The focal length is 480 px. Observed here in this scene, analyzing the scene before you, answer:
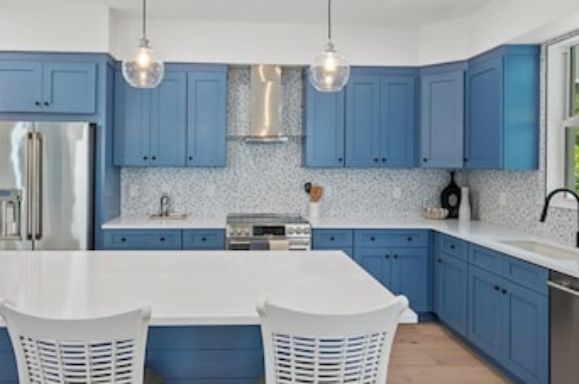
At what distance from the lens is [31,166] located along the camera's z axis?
3695 mm

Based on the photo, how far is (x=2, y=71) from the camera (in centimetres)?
378

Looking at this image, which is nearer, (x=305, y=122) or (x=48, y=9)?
(x=48, y=9)

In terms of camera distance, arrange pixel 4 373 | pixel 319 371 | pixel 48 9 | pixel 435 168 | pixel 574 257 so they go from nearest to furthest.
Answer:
pixel 319 371, pixel 4 373, pixel 574 257, pixel 48 9, pixel 435 168

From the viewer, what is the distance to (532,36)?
11.7 feet

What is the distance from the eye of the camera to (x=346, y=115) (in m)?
4.60

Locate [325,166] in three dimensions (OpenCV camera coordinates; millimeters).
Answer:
(328, -252, 4628)

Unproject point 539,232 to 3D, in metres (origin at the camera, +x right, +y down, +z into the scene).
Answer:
(1.91, 0.30, 3.91)

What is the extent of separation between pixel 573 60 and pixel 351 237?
2.17m

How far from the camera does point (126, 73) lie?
250cm

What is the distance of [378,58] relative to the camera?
4636mm

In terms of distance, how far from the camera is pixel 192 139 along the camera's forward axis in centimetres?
436

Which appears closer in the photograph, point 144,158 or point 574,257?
point 574,257

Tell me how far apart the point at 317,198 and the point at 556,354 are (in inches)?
94.7

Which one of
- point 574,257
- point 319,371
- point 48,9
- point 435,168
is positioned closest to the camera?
point 319,371

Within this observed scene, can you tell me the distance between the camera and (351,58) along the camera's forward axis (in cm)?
460

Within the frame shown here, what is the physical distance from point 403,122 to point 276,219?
1.53 m

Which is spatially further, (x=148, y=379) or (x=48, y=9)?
(x=48, y=9)

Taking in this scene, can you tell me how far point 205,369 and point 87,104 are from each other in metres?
2.74

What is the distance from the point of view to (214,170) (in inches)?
186

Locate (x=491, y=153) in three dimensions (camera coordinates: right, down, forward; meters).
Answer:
(1.58, -0.32, 3.94)

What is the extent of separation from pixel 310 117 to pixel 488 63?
5.12 feet

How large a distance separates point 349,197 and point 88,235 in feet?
8.16
